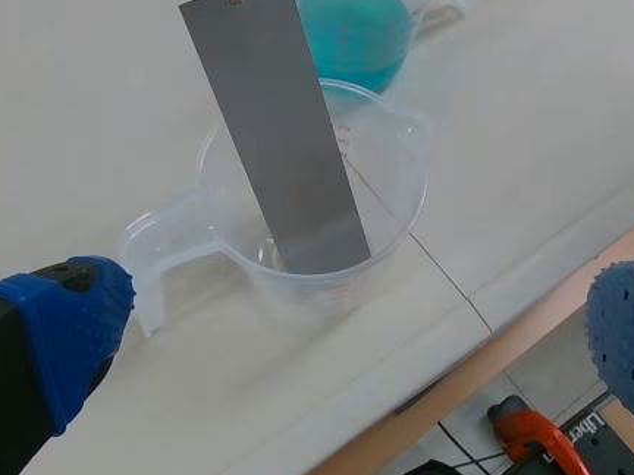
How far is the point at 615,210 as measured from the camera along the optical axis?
1.088 ft

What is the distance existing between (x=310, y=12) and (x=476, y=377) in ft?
0.946

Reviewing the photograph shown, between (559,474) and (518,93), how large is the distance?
0.292 meters

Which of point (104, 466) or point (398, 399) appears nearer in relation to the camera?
point (104, 466)

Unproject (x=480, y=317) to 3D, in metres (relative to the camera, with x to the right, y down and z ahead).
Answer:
(0.085, 0.042, 0.300)

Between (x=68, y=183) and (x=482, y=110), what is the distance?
24.8 cm

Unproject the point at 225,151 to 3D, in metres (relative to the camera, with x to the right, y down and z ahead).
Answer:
(-0.041, -0.038, 0.260)

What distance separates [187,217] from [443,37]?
237mm

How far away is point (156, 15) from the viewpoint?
38.0cm

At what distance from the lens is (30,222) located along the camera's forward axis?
31.1 centimetres

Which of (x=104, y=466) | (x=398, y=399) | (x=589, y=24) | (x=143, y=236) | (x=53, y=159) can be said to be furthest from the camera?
(x=589, y=24)

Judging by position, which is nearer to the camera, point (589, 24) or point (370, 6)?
point (370, 6)

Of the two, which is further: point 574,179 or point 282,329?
point 574,179

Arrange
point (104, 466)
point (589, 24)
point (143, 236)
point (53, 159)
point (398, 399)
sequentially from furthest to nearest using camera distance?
1. point (589, 24)
2. point (53, 159)
3. point (398, 399)
4. point (104, 466)
5. point (143, 236)

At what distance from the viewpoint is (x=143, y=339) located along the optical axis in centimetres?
28.7

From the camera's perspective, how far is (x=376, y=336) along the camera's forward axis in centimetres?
29.4

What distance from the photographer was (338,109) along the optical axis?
0.864ft

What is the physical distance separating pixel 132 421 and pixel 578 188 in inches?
10.79

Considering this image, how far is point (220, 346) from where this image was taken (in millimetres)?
287

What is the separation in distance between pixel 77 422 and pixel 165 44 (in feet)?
0.773

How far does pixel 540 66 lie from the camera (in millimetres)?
376

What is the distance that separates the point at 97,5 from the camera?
38.2cm

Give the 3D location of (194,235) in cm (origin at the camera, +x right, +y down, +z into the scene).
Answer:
(-5.0, -0.1, 23.5)
